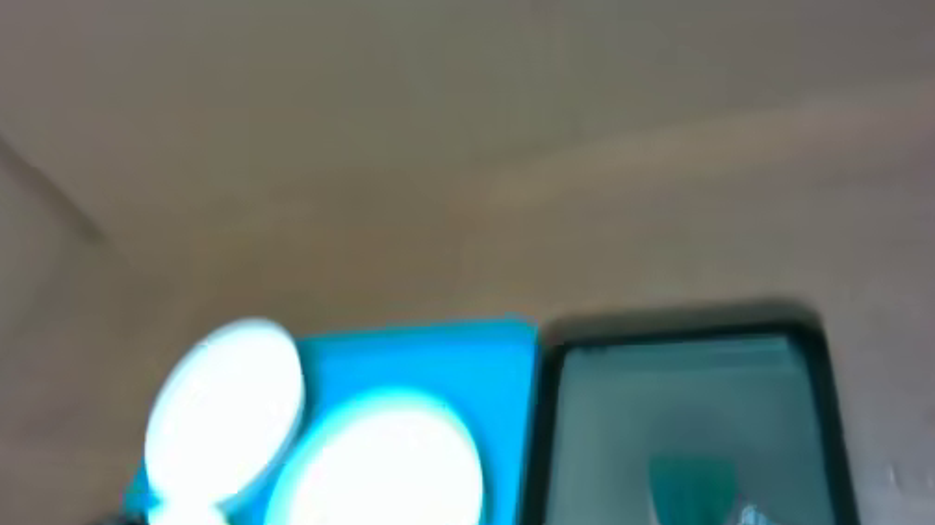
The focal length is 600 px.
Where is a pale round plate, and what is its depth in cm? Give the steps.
Pixel: (225, 416)
Opposite edges: (155, 490), (292, 339)
Span in pixels = √((292 - 155)² + (490 - 339)²) = 204 px
True span ≈ 19.0 cm
Distance from the camera = focal length · true span / span in pixels = 600 · 19.0 / 204 = 55.9 cm
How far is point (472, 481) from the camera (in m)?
0.438
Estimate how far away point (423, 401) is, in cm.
49.6
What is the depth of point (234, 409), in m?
0.599
